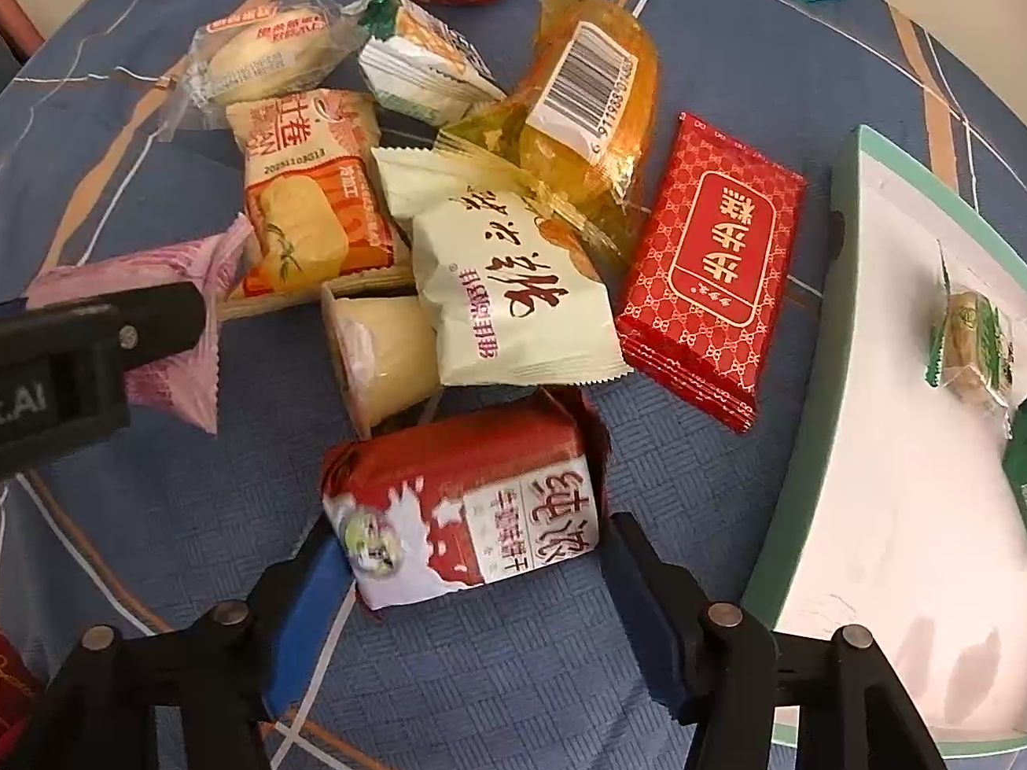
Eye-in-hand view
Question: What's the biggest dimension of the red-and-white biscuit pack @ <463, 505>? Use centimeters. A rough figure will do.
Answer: 6

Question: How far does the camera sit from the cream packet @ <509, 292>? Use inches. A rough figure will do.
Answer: 5

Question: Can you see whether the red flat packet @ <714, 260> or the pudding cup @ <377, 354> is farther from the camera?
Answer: red flat packet

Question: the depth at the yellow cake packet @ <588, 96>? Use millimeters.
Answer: 122

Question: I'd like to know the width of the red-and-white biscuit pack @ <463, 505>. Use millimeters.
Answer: 41

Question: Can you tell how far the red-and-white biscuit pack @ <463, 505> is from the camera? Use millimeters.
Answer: 105

